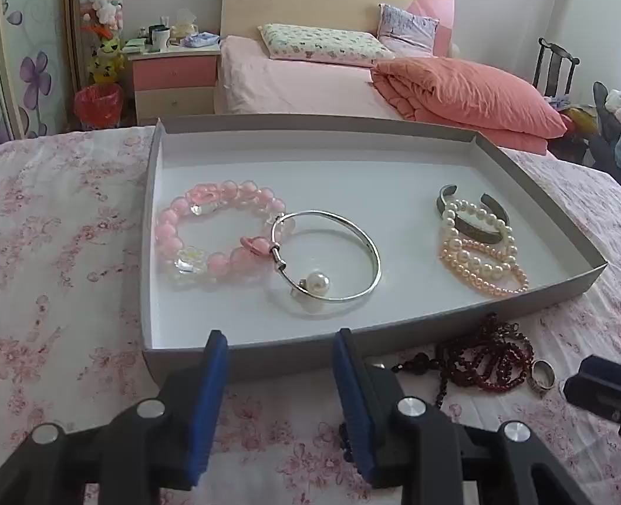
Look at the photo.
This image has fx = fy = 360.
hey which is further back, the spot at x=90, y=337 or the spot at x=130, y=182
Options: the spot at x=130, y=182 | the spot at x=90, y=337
the spot at x=130, y=182

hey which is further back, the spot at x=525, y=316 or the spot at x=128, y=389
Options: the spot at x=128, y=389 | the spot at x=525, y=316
the spot at x=525, y=316

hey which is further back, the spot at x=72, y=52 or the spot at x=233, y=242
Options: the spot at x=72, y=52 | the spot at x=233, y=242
the spot at x=72, y=52

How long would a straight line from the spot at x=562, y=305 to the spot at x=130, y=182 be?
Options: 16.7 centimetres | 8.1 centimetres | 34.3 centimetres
34.3 centimetres

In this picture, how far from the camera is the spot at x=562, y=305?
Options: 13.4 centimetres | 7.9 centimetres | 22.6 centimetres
22.6 centimetres

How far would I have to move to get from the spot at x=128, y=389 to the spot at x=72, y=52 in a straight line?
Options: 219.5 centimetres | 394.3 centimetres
219.5 centimetres

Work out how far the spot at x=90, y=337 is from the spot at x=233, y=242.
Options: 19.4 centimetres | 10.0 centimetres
10.0 centimetres

